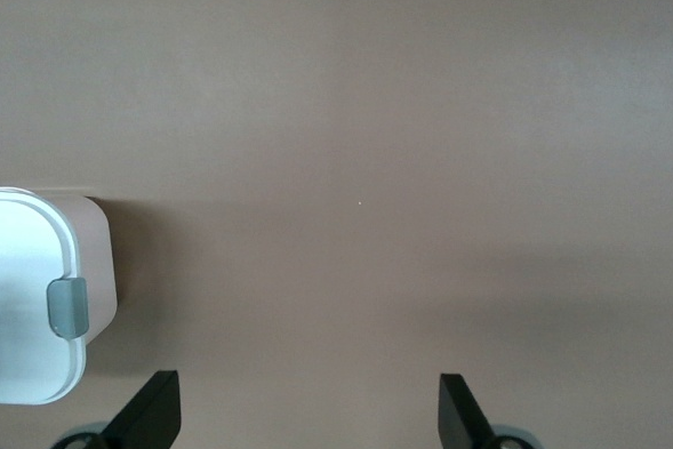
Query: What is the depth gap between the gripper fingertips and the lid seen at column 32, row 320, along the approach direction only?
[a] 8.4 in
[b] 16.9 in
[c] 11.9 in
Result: c
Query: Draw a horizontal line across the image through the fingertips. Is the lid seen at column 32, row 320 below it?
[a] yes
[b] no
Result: b
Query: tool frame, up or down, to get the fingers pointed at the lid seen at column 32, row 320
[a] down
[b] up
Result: a
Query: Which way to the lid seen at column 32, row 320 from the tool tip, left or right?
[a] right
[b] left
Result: b
